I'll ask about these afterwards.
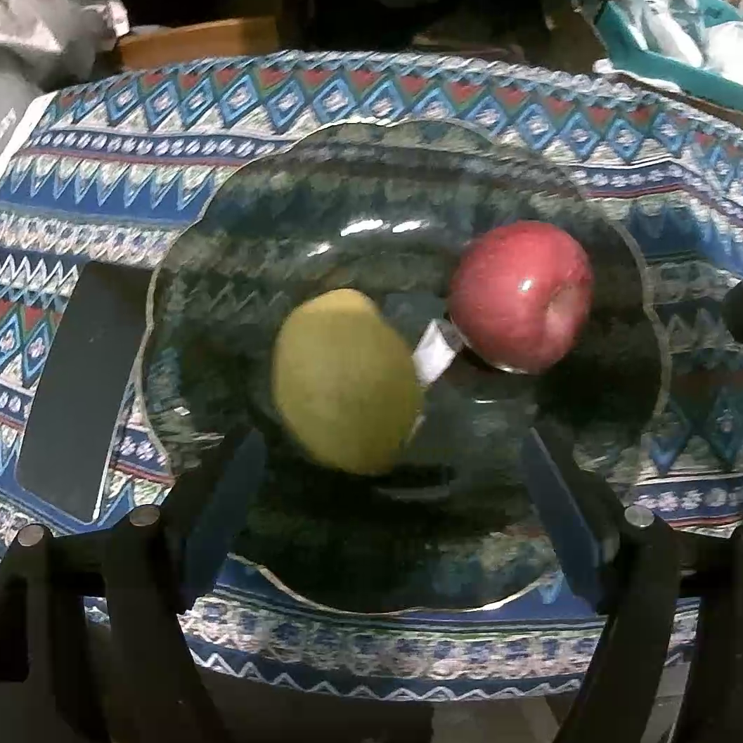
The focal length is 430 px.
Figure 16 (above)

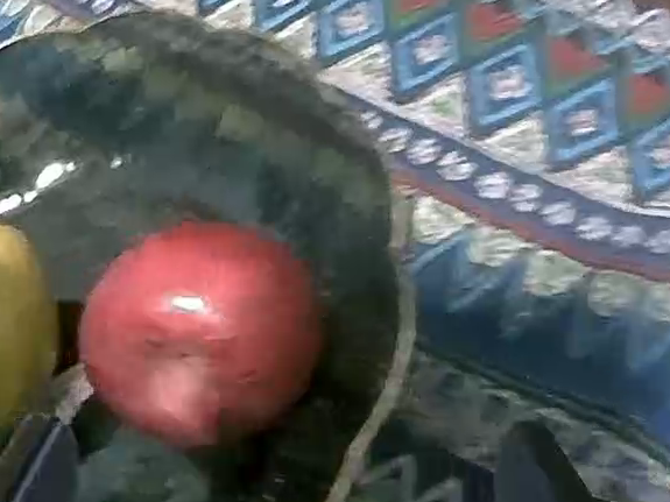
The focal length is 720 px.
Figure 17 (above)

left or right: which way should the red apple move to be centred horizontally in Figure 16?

Left.

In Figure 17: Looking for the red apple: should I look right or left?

Left.

